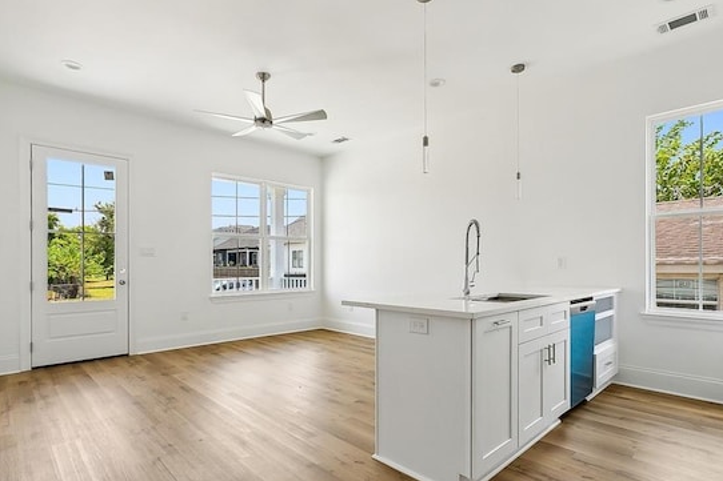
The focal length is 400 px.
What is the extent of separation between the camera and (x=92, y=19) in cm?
316

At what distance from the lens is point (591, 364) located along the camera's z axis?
333 centimetres

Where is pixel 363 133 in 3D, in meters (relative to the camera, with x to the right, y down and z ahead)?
(0.03, -1.58, 6.08)

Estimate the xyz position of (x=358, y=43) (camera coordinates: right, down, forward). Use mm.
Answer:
(-30, -1684, 3527)

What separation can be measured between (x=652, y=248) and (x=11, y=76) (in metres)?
6.54

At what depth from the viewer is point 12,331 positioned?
427 centimetres

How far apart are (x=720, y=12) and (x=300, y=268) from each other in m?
5.90

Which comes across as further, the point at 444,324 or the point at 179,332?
the point at 179,332

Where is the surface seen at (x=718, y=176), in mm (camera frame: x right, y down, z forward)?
(3111, -553, 3565)

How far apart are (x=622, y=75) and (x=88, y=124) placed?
585 centimetres

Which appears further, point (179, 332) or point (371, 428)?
point (179, 332)

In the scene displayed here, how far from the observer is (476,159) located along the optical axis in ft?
16.8

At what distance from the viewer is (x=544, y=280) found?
4440 millimetres

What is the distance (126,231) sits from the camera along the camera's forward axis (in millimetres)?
5083

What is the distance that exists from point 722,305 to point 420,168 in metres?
3.61

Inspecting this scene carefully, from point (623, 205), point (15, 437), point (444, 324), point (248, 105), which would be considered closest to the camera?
point (444, 324)

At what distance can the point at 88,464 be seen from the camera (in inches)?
91.9

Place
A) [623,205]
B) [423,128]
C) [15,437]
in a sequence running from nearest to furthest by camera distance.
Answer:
[15,437]
[623,205]
[423,128]

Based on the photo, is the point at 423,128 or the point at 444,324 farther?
the point at 423,128

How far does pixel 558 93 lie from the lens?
4422 millimetres

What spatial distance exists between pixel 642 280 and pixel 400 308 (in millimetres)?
2870

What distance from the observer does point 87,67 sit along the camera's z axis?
12.9 feet

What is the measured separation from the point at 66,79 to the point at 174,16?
1944mm
